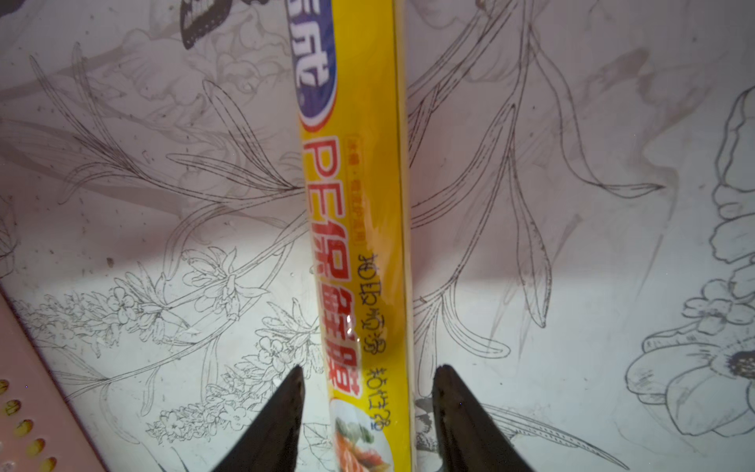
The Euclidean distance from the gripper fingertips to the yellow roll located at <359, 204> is 6 cm.
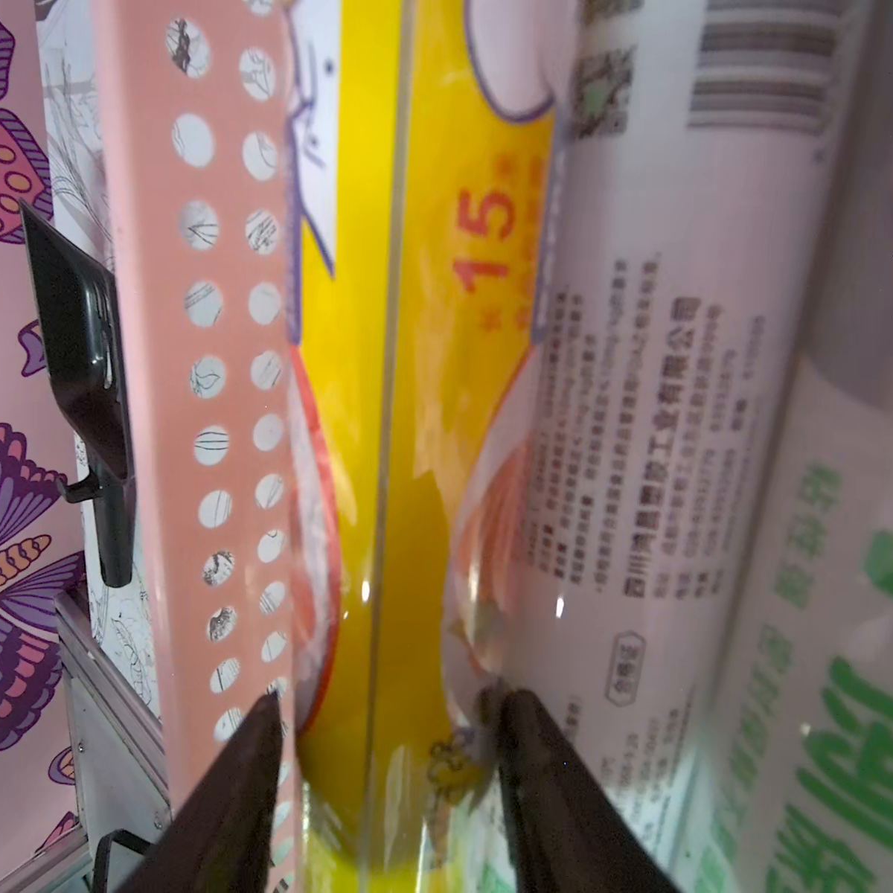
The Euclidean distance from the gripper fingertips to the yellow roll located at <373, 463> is 6 cm.
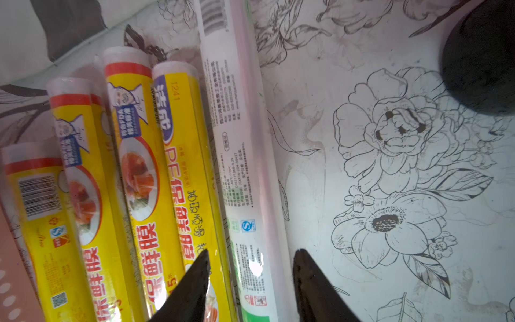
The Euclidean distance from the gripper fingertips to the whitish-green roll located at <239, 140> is 8 cm.
